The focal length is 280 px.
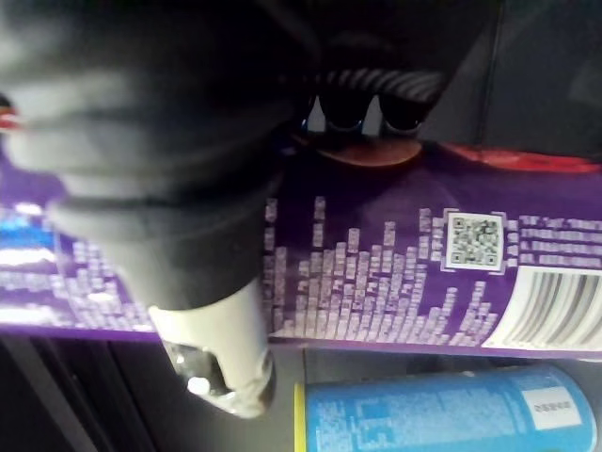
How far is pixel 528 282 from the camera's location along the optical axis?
7.2cm

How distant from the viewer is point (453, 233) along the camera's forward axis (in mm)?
71

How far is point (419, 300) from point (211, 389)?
57 millimetres

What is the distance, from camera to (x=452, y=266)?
0.232ft

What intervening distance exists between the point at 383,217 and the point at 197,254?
4.4 centimetres

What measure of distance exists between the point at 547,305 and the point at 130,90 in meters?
0.103

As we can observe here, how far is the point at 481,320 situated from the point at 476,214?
2.8 cm

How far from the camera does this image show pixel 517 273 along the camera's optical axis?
0.071 meters

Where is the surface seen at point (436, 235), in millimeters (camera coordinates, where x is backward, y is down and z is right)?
(-71, 0, 36)

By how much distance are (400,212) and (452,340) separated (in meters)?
0.040

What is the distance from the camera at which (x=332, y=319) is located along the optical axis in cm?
7.9

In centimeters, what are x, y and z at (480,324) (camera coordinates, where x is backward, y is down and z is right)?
(-7.6, 2.3, 5.0)

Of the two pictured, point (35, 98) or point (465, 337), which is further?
point (465, 337)

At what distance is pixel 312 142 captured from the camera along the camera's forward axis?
83mm

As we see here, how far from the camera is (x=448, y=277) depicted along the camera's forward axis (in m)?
0.071

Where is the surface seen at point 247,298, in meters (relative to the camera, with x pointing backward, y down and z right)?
(-0.066, 0.014, -0.011)

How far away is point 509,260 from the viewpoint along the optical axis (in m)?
0.071

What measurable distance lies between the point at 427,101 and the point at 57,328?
12.6 centimetres

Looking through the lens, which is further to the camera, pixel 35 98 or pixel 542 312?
pixel 542 312

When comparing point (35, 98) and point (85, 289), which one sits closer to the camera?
point (35, 98)

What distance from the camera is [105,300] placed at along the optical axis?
75 millimetres
